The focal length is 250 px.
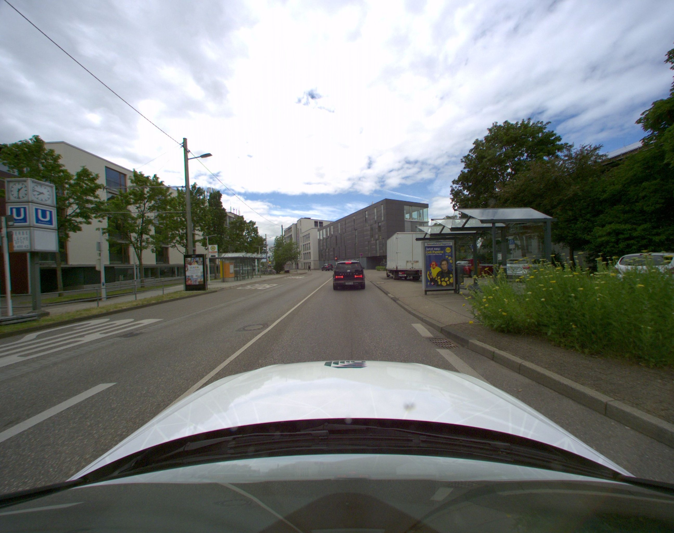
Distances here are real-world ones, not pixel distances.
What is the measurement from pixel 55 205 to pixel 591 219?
958 inches

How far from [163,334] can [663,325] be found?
9.18 m

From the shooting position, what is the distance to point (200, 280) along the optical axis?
53.2 ft

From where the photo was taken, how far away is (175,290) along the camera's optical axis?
17.1 m

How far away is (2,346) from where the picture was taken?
575 cm

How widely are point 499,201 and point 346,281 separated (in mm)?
12865

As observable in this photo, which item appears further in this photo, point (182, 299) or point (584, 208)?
point (584, 208)

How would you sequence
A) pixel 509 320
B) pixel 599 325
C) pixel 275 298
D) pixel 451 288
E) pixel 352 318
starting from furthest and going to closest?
pixel 275 298
pixel 451 288
pixel 352 318
pixel 509 320
pixel 599 325

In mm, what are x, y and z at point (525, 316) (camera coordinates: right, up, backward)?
(3574, -985, -4914)

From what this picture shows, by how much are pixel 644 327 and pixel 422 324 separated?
11.7ft

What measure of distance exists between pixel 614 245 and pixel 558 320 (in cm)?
1314

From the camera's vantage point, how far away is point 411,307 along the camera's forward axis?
318 inches

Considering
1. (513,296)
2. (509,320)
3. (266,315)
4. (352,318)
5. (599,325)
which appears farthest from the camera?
(266,315)

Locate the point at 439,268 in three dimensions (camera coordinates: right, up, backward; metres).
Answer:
(4.08, -0.14, -10.52)

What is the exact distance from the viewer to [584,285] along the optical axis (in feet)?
12.5

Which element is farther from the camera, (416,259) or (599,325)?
(416,259)

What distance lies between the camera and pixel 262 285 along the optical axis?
20585mm

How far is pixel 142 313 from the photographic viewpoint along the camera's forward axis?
935 centimetres

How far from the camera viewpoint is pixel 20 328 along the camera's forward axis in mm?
6823

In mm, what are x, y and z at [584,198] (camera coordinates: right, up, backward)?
(13629, 3652, -14133)

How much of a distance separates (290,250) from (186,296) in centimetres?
3299

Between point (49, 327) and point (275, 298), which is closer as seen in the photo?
point (49, 327)

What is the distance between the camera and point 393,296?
1077 centimetres
